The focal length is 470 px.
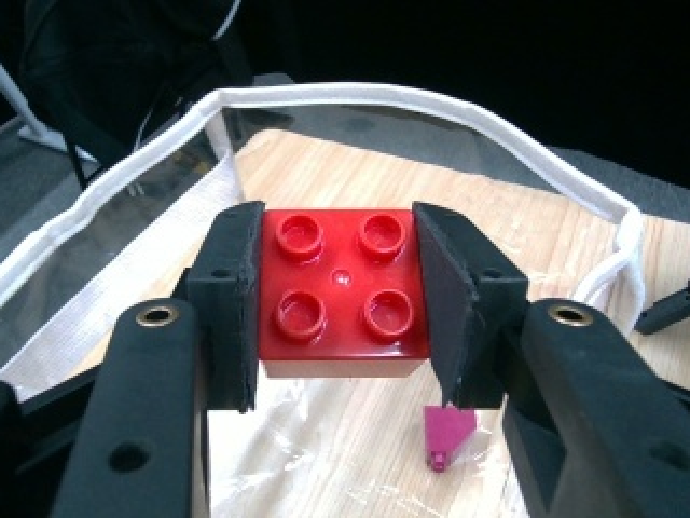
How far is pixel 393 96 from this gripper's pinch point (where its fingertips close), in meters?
0.147

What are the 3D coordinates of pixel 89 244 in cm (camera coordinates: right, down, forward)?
(-12.4, -0.7, 21.8)

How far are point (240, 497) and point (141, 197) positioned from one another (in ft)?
0.698

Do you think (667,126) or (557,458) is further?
(667,126)

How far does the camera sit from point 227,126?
256 mm

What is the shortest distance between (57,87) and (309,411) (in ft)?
2.738

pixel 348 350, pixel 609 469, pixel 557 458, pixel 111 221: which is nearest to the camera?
pixel 609 469

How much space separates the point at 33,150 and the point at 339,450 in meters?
2.016

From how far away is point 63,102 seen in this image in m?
0.859

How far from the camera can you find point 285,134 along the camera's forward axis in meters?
0.560

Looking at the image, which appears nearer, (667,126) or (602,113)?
(667,126)

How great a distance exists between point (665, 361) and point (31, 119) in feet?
6.911

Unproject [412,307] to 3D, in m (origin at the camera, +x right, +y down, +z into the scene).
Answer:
(0.014, 0.011, 0.103)

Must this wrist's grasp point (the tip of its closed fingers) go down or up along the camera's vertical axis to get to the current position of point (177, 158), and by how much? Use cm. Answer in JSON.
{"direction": "up", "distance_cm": 4.8}

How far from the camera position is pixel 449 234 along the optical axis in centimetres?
9.9

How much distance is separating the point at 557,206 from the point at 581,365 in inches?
16.40

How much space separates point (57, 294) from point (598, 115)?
0.925 metres

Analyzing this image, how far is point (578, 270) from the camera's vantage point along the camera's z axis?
1.313 feet

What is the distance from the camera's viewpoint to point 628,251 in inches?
5.87

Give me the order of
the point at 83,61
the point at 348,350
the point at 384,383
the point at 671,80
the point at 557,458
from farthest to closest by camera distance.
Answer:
the point at 83,61
the point at 671,80
the point at 384,383
the point at 348,350
the point at 557,458

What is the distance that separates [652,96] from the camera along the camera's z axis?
791 mm

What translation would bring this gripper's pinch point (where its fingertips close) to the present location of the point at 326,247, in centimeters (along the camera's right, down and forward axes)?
(-0.1, 0.2, 0.5)

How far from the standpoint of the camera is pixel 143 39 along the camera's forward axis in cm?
90.8

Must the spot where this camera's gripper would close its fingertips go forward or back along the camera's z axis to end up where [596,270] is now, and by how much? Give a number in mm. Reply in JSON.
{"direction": "forward", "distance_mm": 41}

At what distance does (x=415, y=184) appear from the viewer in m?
0.483

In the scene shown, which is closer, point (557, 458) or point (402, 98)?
point (557, 458)

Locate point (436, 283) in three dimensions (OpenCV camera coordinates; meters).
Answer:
(0.019, 0.005, 0.099)
